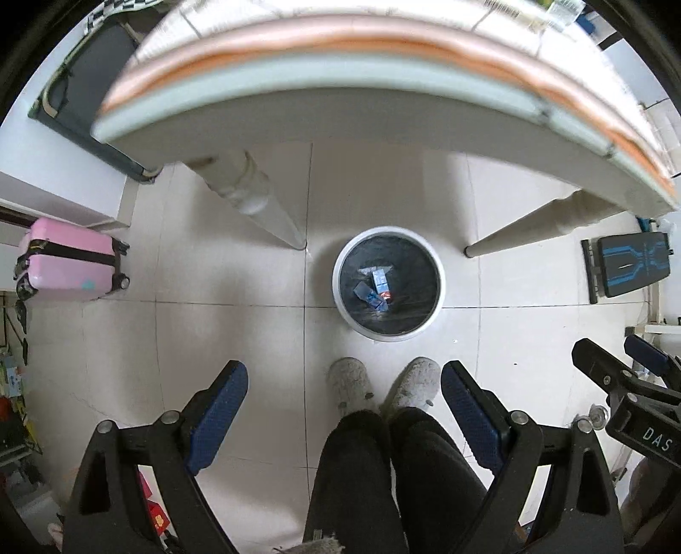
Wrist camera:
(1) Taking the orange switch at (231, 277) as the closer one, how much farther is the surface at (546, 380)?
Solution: I can't spot any orange switch.
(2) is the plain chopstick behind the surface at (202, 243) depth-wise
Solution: I can't see the plain chopstick here.
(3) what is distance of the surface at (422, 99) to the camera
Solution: 0.118 m.
